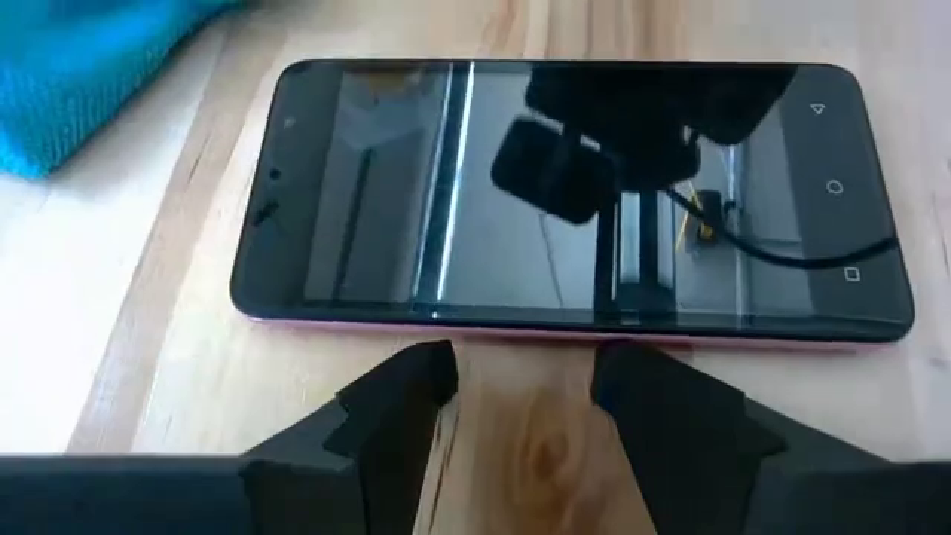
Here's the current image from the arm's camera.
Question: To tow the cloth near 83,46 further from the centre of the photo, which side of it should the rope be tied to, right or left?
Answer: left

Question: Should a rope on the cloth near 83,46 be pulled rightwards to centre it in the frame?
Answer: yes

